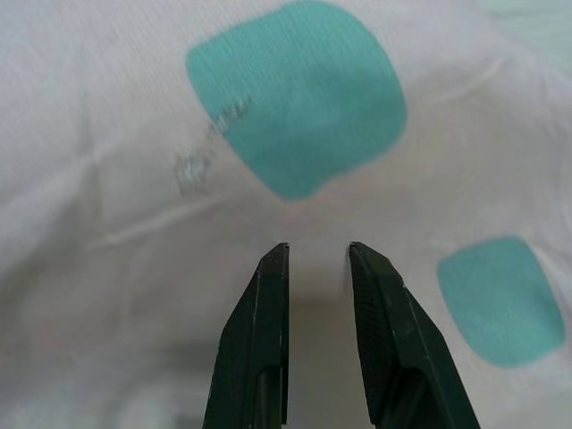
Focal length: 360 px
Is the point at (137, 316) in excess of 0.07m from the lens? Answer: yes
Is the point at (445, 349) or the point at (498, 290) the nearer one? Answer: The point at (445, 349).
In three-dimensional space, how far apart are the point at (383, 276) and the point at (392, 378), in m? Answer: Approximately 0.023m.
